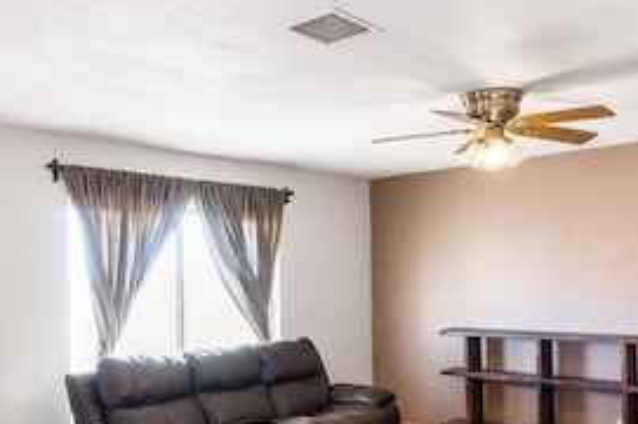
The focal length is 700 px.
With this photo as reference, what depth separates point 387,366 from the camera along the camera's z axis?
263 inches

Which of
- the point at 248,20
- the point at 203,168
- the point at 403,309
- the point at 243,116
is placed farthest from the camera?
the point at 403,309

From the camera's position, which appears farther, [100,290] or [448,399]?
[448,399]

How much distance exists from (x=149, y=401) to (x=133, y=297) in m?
0.80

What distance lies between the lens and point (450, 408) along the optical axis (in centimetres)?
613

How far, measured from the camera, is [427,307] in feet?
21.0

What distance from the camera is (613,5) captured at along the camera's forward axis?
259 centimetres

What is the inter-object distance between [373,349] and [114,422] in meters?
3.16

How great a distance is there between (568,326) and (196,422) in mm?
2982

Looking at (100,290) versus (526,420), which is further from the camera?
(526,420)

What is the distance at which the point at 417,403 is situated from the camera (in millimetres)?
6396

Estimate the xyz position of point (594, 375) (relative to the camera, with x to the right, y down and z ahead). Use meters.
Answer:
(2.13, 1.27, 5.23)

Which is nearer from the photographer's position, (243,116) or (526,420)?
(243,116)

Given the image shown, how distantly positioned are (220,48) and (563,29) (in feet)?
4.58

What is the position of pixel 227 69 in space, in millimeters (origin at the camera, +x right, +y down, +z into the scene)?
(-422, -642, 3328)

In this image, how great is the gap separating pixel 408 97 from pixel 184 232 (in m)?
2.36

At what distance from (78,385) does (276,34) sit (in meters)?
2.58

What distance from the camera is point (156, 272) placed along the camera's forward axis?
17.2 ft

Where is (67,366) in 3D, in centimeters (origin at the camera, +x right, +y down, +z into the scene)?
(-167, 104, 457)

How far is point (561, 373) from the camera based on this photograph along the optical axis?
5382 millimetres

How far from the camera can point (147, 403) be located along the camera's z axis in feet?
14.4

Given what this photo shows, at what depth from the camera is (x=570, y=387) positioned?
5129 mm

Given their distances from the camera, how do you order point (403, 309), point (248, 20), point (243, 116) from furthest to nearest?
point (403, 309)
point (243, 116)
point (248, 20)
